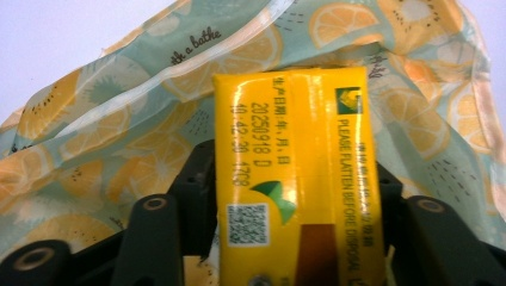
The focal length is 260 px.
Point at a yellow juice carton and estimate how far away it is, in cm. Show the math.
Location: (301, 235)
Opposite edges: (218, 181), (376, 176)
Apparent span = sqrt((376 - 218)^2 + (181 - 176)^2) = 158 px
Real span ≈ 4.3 cm
Depth = focal length * real span / apparent span = 260 * 4.3 / 158 = 7.1 cm
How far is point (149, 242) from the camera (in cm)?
5.7
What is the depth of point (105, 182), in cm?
15.6
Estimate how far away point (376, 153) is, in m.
0.12
